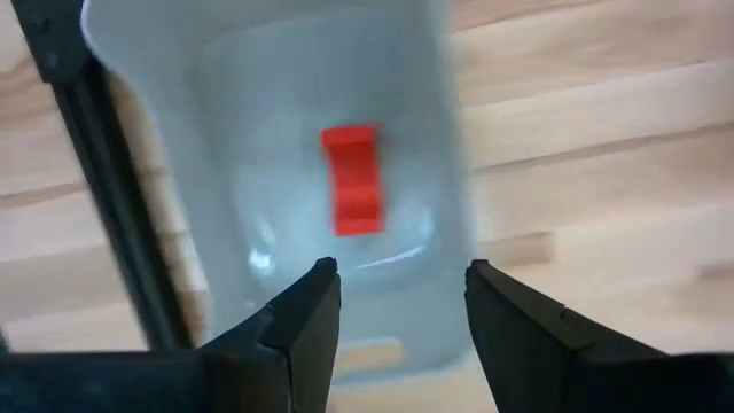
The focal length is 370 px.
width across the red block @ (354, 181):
0.03 m
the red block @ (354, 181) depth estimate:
0.22 m
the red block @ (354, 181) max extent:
0.06 m
